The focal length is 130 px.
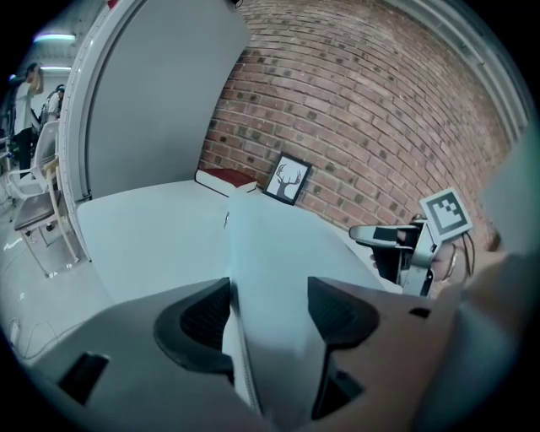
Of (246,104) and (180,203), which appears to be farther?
(246,104)

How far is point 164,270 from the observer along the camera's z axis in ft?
0.413

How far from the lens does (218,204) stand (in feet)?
1.046

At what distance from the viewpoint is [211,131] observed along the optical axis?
1.921ft

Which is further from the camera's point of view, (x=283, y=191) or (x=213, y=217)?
(x=283, y=191)

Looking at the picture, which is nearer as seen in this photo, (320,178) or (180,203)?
(180,203)

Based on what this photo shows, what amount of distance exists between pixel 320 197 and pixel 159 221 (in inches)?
23.15

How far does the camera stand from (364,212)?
1.753ft

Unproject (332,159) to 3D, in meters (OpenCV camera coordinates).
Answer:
(0.282, -0.251, 0.501)

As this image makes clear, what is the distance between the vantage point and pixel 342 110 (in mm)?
416

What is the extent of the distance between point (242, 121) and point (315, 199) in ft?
1.727

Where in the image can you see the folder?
[278,252]

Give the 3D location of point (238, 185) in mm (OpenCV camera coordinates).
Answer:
(-94, -94, 379)

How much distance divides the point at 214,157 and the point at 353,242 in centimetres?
80.3

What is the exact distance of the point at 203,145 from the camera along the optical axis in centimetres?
62.2

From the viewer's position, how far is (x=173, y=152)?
0.412m

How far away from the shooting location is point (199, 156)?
1.861ft

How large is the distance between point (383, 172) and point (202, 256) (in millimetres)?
733
